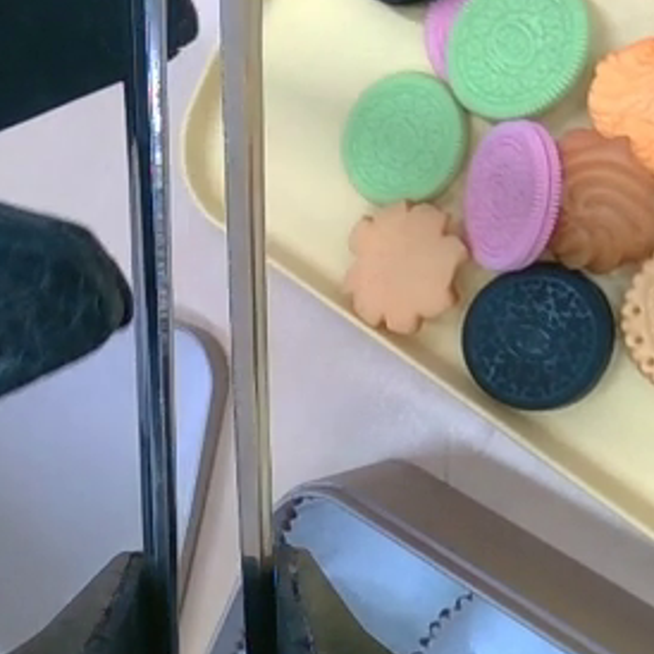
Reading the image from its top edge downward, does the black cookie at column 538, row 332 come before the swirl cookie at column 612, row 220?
no
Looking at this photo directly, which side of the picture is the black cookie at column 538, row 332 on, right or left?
right
